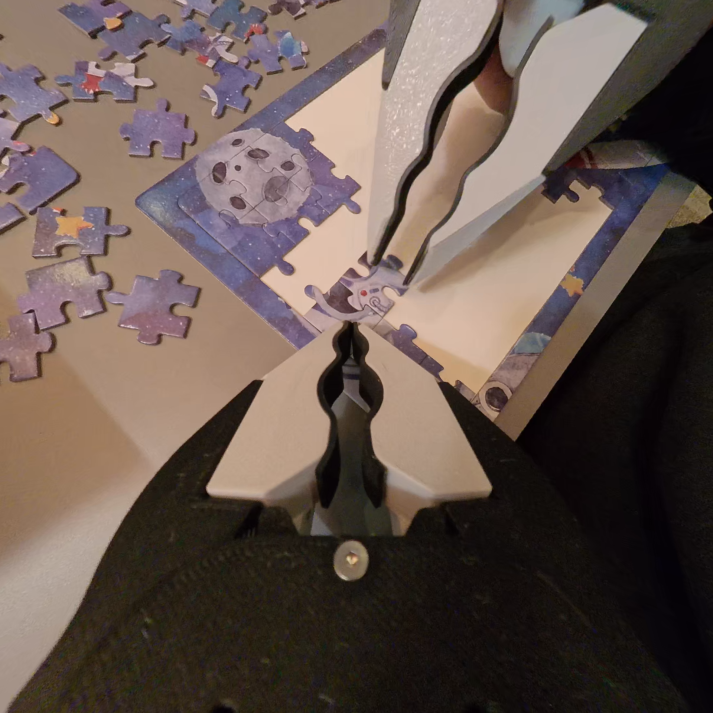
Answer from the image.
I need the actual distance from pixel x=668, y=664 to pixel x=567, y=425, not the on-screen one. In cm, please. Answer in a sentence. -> Pixel x=668, y=664 and pixel x=567, y=425 are 9.1 centimeters apart.
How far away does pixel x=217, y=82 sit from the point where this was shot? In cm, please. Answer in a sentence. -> From where the picture was taken, pixel x=217, y=82 is about 18.2 centimeters away.
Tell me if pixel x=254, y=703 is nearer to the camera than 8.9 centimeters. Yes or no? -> Yes
